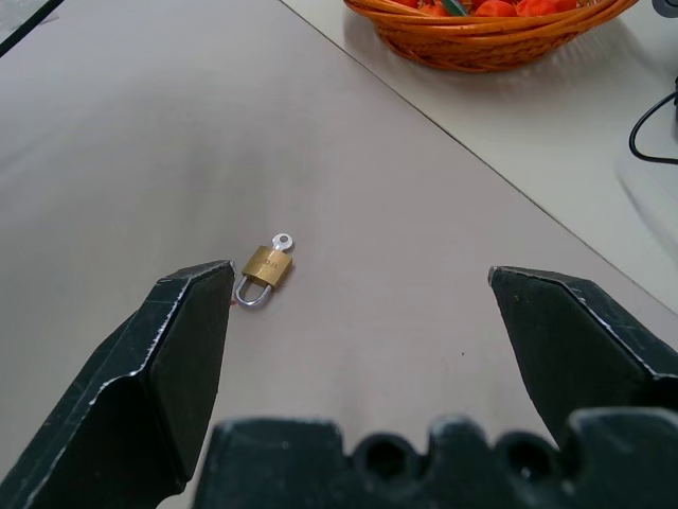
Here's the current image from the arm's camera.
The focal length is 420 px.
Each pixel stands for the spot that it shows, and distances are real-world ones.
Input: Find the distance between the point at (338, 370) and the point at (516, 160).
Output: It's about 0.210 m.
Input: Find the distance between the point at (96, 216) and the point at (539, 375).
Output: It's about 0.294 m.
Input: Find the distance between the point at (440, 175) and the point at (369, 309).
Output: It's about 0.123 m.
